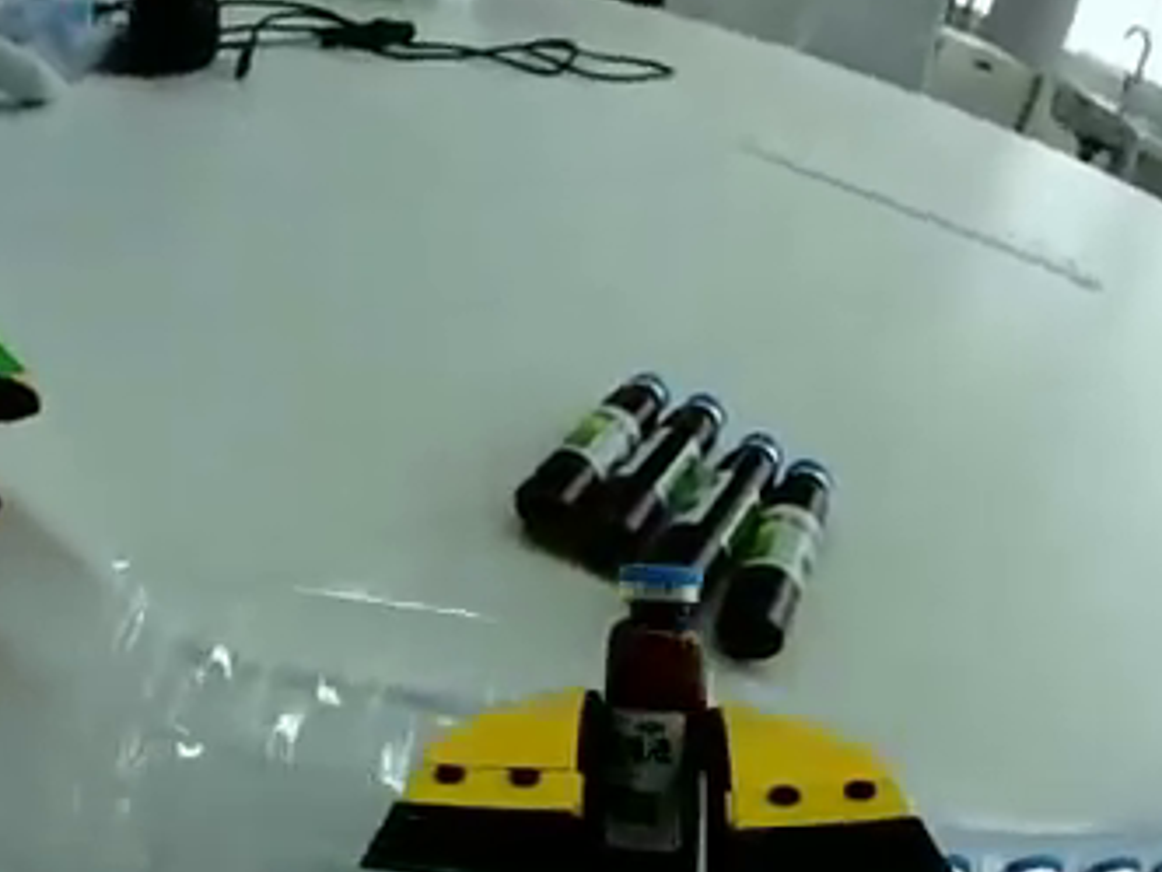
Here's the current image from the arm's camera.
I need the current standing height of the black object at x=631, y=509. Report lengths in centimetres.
Roughly 1.7 centimeters
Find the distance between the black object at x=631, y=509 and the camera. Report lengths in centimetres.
Roughly 18.9 centimeters
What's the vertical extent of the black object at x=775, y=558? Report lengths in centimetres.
Roughly 1.8 centimeters
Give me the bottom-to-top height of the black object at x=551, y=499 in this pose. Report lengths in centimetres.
Roughly 1.8 centimeters
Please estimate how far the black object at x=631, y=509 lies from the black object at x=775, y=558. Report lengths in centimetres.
Roughly 3.9 centimeters
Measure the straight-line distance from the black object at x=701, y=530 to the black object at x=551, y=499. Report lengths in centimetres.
Roughly 4.0 centimeters
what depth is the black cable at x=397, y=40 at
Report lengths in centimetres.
Roughly 56.8 centimeters
